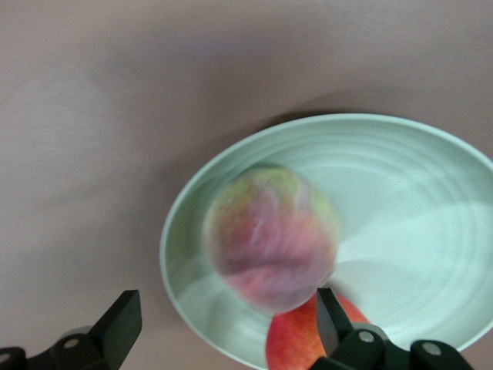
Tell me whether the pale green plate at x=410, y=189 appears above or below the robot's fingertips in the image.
In the image, the pale green plate at x=410, y=189 is above the robot's fingertips.
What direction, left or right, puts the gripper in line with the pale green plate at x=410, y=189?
Looks like right.
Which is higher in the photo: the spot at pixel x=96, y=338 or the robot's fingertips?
In the photo, the robot's fingertips appear higher than the spot at pixel x=96, y=338.
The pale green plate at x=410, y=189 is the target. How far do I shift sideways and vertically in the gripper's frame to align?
Go 10.9 centimetres to the right and 5.6 centimetres up.
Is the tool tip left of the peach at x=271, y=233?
yes
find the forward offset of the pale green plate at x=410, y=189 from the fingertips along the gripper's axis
The pale green plate at x=410, y=189: 2.1 centimetres.
